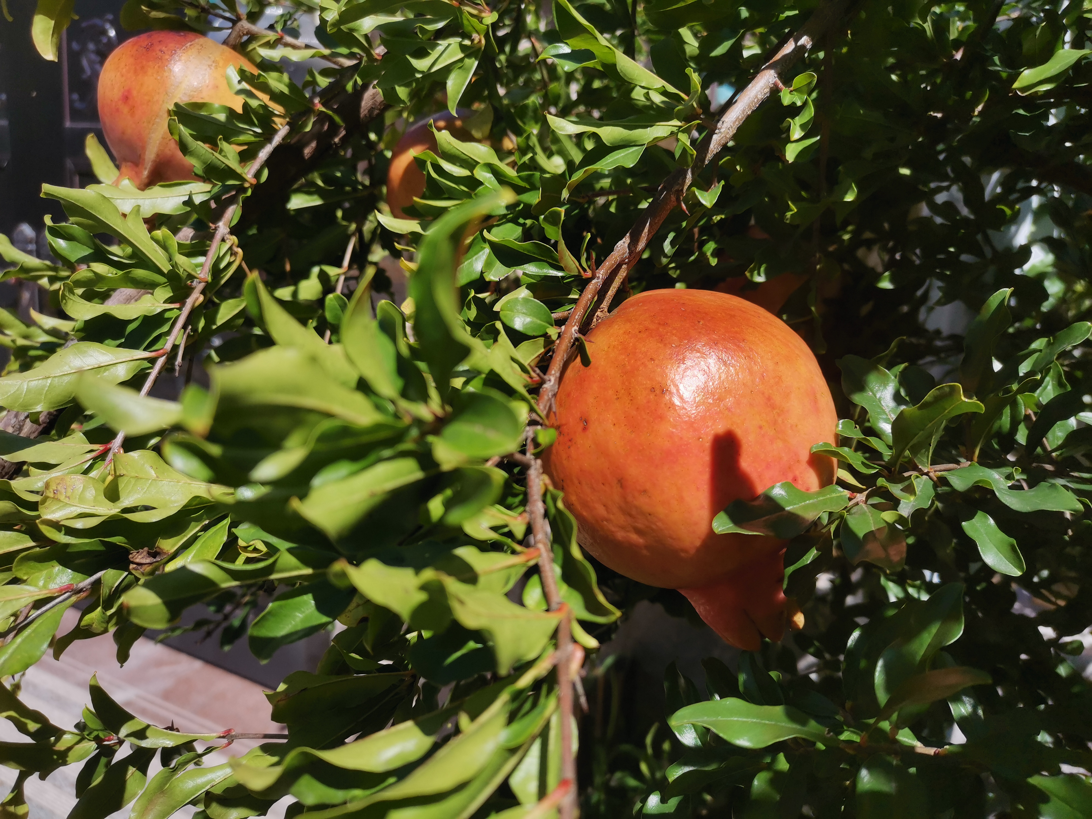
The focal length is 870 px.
The width across the ripe orange pomegranate near (691, 447) works out to 8 cm.
End to end, the glossy green leaf near (750, 722) spans about 4 cm.
The glossy green leaf near (750, 722) is at a depth of 25 cm.
The range from the camera to the green leaf near (442, 290) is 16 cm.
